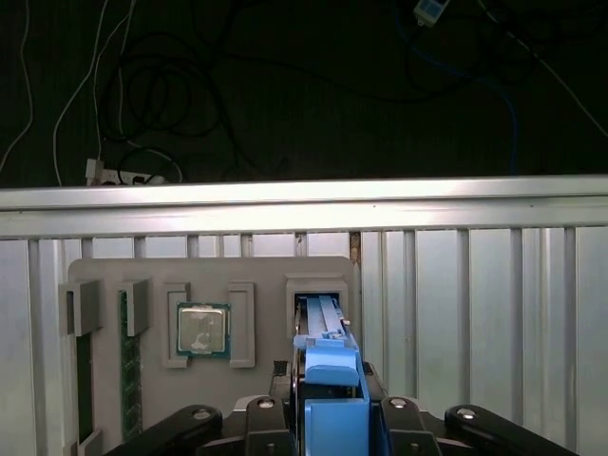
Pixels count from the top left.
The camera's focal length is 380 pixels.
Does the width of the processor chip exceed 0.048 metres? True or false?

False

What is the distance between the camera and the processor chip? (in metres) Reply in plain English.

0.260 metres from the camera.

